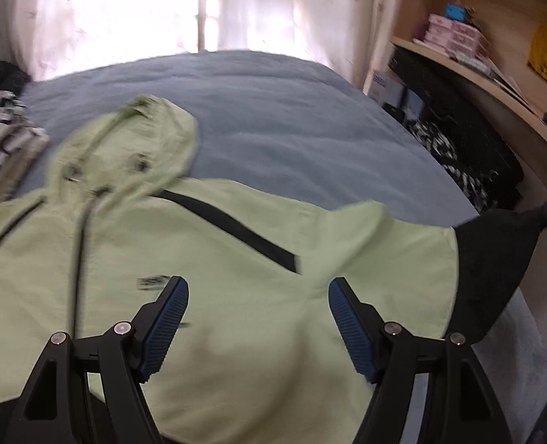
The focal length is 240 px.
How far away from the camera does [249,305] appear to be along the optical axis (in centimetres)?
22.2

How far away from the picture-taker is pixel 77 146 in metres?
0.285

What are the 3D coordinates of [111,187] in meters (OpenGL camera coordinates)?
(-0.211, 0.045, -0.265)

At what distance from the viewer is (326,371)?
0.187 m

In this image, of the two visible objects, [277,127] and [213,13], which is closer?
[277,127]

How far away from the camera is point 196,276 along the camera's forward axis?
0.771ft

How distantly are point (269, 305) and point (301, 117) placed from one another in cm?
39.3

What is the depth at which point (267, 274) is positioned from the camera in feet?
0.796

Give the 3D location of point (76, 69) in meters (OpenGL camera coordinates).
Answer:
(-1.205, 0.941, -0.893)

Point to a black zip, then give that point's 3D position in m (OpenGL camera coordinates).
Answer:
(80,253), at (-0.225, -0.039, -0.217)

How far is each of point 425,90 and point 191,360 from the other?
114.4cm

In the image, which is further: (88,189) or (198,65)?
(198,65)

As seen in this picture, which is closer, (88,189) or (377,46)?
(88,189)

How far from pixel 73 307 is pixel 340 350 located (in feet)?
0.902

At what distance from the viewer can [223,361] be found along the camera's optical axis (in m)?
0.187

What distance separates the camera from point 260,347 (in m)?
0.197

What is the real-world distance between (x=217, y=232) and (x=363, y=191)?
227mm

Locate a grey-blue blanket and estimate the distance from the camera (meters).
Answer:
(285, 114), 0.469 meters

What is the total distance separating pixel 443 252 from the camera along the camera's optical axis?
300mm
